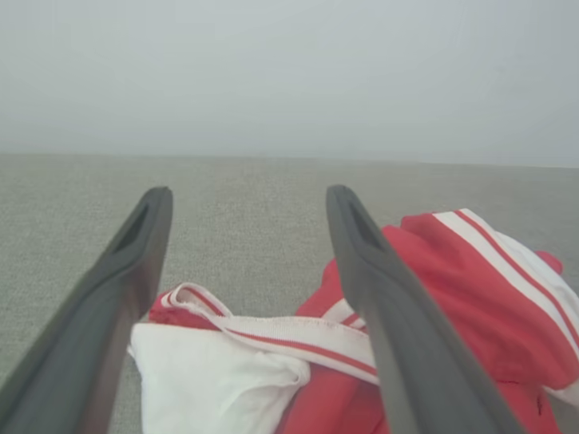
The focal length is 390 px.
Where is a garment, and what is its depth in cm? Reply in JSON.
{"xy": [221, 384], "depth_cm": 19.5}
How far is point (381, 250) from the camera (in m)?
0.081
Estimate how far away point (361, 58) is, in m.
0.596
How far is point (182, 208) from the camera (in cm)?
36.7
